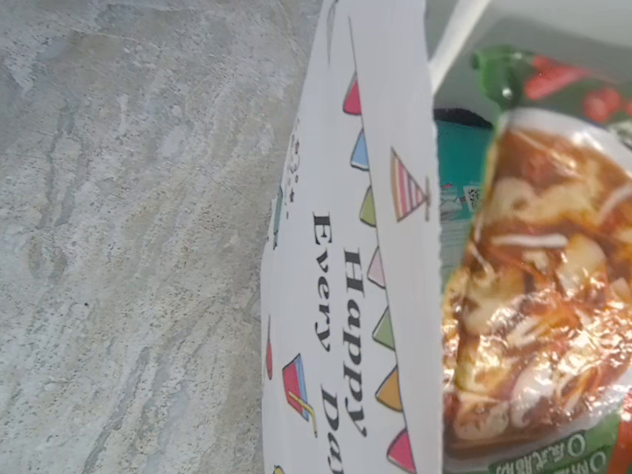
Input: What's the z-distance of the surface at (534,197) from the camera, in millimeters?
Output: ~110 millimeters.
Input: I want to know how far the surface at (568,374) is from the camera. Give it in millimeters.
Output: ~121 millimeters.
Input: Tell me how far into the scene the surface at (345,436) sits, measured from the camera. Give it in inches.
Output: ~4.9 inches.
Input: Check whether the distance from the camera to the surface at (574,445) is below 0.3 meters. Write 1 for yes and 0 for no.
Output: 1
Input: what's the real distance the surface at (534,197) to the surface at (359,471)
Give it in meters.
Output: ~0.072 meters.
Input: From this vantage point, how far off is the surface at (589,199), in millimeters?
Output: ~106 millimeters.
